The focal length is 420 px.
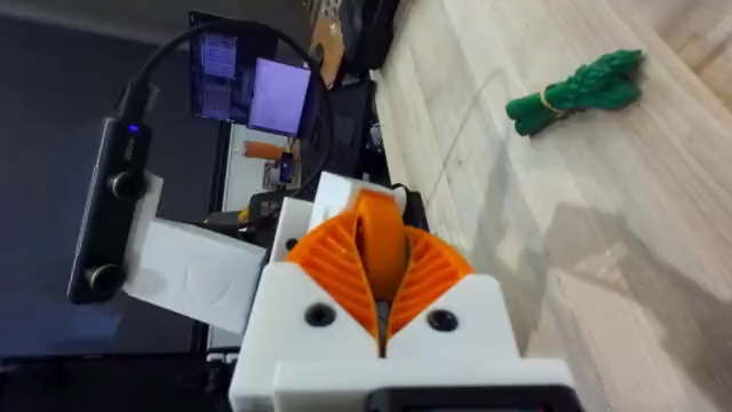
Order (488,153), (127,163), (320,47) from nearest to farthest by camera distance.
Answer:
(127,163) < (488,153) < (320,47)

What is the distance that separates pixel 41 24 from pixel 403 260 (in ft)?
9.712

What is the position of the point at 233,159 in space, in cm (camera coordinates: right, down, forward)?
(-76.7, -22.7, 234.5)

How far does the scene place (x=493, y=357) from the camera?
100 mm

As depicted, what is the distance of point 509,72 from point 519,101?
0.073 m

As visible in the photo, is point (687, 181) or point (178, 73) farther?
point (178, 73)

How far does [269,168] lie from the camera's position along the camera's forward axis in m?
2.188

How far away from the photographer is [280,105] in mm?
1778

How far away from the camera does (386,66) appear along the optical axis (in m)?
0.677

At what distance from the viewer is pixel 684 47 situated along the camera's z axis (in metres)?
0.222

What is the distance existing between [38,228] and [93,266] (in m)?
2.049

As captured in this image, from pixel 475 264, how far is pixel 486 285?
268 millimetres

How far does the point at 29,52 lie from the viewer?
2174mm

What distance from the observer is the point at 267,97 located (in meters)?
1.765

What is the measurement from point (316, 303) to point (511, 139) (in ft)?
0.927

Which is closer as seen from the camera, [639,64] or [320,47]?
[639,64]

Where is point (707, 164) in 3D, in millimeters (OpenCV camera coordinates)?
(166, -18, 206)

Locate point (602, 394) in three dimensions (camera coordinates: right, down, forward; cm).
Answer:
(13.7, 11.5, 24.8)

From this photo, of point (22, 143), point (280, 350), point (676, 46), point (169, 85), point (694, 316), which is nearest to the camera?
point (280, 350)

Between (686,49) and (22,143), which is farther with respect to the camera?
(22,143)

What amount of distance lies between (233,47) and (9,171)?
1.207m

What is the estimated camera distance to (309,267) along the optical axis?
0.135m

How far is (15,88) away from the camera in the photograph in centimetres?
206.3
